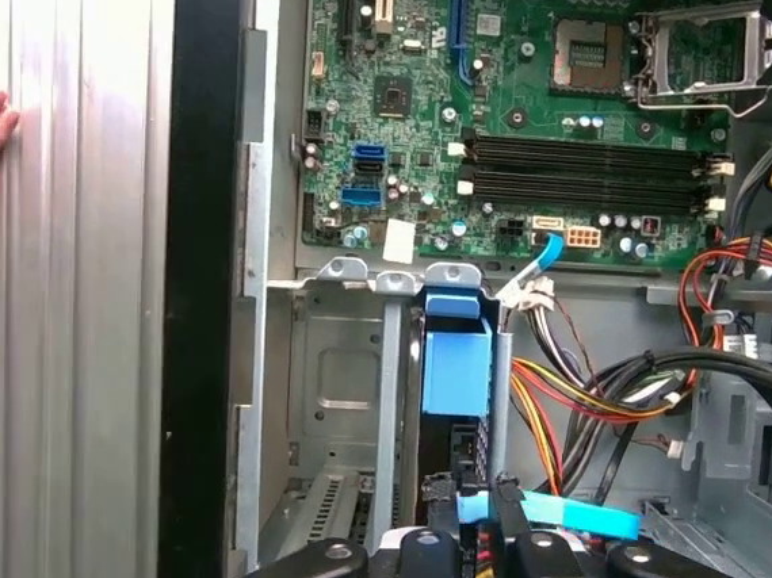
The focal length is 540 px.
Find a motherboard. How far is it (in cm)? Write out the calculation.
Position in the image: (476, 118)
Endpoints: (305, 113), (727, 124)
Apparent span = sqrt((727 - 305)^2 + (124 - 113)^2) = 422 px
Actual span ≈ 24.4 cm
Depth = focal length * actual span / apparent span = 540 * 24.4 / 422 = 31.2 cm
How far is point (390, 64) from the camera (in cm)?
30.2
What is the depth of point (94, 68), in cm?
31.2
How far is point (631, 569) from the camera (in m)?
0.102
